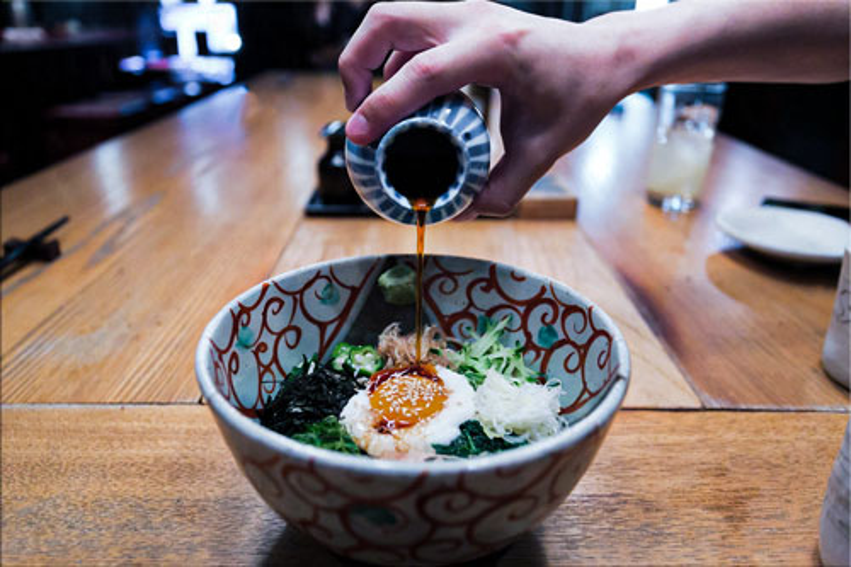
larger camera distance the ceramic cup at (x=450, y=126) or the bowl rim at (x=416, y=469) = the ceramic cup
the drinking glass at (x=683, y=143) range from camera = 75.2 cm
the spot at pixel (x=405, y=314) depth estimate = 42.8 cm
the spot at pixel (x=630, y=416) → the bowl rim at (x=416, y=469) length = 19.5 cm
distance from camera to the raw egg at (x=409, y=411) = 36.9 cm
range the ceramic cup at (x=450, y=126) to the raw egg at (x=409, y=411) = 13.1 cm
